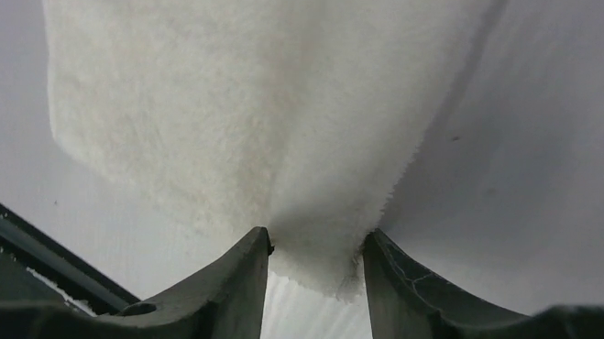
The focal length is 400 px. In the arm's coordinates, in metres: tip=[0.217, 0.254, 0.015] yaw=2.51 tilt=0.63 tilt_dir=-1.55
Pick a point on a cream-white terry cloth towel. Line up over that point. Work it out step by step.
Cream-white terry cloth towel: pixel (251, 82)
Going straight down, the gripper lands at: (323, 224)
Error right in the picture ≈ -0.027 m
Error up in the picture ≈ 0.054 m
Picture right, in the arm's axes = (cos(yaw), sin(yaw)) = (cos(2.51), sin(2.51)) = (-0.807, 0.590)
Picture up, in the arm's axes = (-sin(yaw), cos(yaw)) = (-0.590, -0.807)
Move = error right × picture right + error up × picture up = -0.027 × (-0.807, 0.590) + 0.054 × (-0.590, -0.807) = (-0.010, -0.060) m
New position = tip + move = (0.217, 0.254) + (-0.010, -0.060) = (0.207, 0.194) m
Distance to move = √((-0.010)² + (-0.060)²) = 0.061 m
Lined up before the move (within 0.02 m)? 0.061 ≥ 0.02, so no
